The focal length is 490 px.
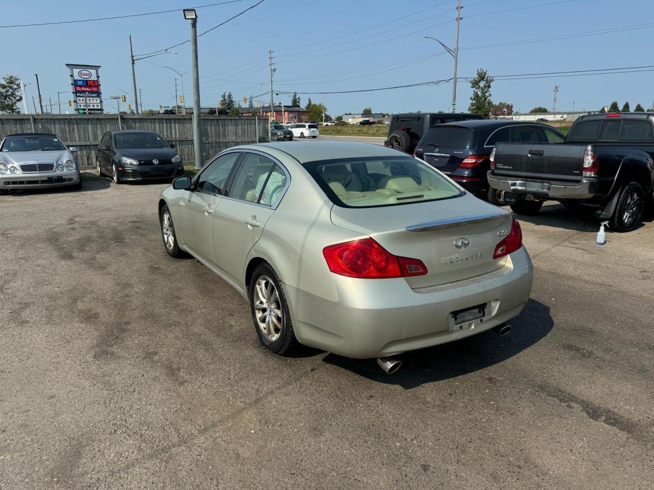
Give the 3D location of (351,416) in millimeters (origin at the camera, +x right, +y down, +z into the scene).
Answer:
(155, 1074, 3072)

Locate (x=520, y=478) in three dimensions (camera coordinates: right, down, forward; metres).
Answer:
(1.00, 1.21, 2.54)

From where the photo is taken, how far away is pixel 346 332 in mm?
3020

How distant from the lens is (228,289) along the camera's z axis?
5.38 metres

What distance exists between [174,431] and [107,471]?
43cm

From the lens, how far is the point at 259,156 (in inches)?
172

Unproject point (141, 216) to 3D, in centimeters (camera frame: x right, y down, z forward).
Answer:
(-357, -55, 948)

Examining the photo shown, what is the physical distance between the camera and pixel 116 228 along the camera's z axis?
27.6 feet

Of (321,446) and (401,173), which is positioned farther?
(401,173)

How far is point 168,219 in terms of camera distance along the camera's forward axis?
20.7 feet

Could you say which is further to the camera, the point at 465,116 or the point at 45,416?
the point at 465,116

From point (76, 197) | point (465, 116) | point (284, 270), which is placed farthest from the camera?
point (465, 116)

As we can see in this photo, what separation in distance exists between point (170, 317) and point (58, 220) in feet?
19.0

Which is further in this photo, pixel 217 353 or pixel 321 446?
pixel 217 353

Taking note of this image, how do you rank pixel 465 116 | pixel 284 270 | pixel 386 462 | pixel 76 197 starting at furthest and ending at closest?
pixel 465 116 > pixel 76 197 > pixel 284 270 > pixel 386 462

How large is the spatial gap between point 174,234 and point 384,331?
386cm

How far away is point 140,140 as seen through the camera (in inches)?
583

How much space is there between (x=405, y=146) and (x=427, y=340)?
11.2 m

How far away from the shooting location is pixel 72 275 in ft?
19.4

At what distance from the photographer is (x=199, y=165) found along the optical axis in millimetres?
16297

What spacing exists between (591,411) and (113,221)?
830 centimetres

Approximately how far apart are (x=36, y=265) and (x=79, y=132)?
13054 mm

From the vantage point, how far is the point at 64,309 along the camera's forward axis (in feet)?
15.9
